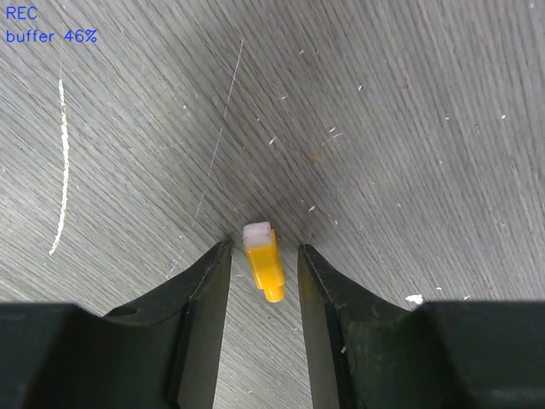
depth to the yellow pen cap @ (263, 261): 14.0 cm
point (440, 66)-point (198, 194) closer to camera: point (440, 66)
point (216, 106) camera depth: 11.6 cm
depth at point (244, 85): 11.2 cm
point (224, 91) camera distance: 11.3 cm
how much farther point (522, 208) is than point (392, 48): 3.8 cm
